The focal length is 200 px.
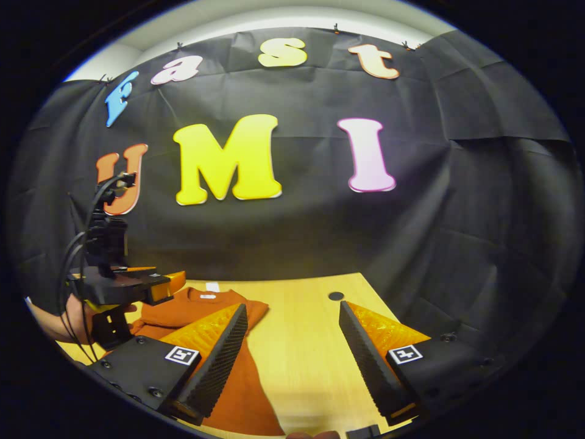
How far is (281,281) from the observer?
2.300ft

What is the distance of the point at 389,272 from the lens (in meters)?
0.731

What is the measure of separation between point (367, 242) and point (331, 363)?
0.500 m

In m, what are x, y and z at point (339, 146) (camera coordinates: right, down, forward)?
(0.158, -0.279, 0.602)

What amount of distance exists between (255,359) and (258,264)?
0.392 meters

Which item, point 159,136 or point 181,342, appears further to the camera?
point 159,136

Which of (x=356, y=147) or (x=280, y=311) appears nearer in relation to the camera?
(x=280, y=311)

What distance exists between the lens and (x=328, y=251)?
27.01 inches

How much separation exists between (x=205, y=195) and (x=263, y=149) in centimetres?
24.8

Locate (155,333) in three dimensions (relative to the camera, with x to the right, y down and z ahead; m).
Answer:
(-0.383, 0.353, 0.344)

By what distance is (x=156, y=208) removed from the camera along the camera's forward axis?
57.9cm

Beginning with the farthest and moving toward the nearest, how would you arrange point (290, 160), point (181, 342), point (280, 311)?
point (290, 160) → point (280, 311) → point (181, 342)

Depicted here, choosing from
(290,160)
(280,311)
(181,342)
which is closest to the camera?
(181,342)

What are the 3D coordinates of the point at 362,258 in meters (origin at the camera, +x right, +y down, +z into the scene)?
(0.275, 0.170, 0.712)

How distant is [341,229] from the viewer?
0.661 m

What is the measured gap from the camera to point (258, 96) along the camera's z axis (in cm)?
56.5

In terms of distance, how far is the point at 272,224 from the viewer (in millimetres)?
619

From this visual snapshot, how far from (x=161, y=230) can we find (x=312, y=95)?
2.592 ft

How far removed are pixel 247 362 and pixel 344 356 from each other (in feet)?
0.725

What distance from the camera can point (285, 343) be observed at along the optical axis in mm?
388

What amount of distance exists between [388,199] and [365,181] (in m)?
0.118

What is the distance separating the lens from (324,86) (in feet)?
1.901
